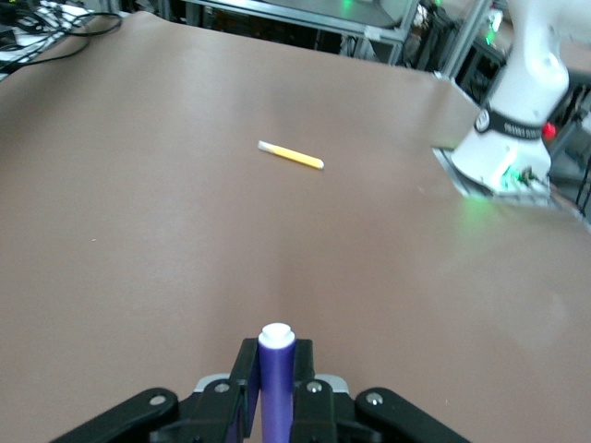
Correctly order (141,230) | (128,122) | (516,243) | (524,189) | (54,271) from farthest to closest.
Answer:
1. (524,189)
2. (128,122)
3. (516,243)
4. (141,230)
5. (54,271)

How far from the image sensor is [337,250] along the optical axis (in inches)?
21.72

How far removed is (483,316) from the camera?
1.659 ft

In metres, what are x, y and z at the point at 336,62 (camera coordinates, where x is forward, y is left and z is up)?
(1.288, -0.138, 0.591)

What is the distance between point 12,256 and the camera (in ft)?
1.433

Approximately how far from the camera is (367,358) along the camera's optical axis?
42.3 cm

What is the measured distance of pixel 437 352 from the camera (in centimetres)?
44.7

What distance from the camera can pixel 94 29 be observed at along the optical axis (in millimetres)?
1070

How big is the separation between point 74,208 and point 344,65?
1.071 metres

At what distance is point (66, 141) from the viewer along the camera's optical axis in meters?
0.631

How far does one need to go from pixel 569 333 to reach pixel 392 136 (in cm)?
56.9

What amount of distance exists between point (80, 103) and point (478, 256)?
83.2 cm

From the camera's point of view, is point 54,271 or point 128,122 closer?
point 54,271

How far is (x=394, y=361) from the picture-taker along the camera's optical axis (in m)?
0.426

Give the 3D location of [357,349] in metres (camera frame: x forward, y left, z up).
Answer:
(0.430, -0.071, -0.149)

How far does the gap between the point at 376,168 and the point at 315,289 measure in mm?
377

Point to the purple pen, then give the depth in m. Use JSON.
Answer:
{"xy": [276, 373], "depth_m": 0.144}

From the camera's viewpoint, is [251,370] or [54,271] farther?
[54,271]
